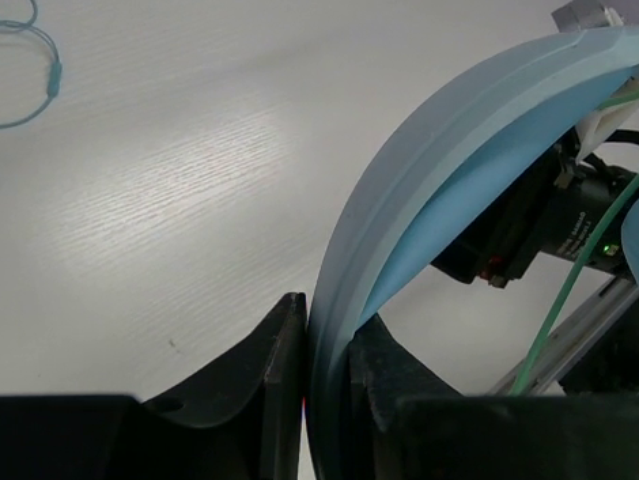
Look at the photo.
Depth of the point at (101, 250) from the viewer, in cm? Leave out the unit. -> 39.6
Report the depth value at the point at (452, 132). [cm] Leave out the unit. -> 10.7
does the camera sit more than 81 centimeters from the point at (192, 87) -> No
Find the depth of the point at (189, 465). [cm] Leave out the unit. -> 4.8
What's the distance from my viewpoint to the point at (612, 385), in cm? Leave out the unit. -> 53.9
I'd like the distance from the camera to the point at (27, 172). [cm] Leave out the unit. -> 39.1
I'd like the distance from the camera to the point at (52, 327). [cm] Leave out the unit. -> 37.1
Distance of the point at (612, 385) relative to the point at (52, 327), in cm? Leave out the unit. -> 52.7
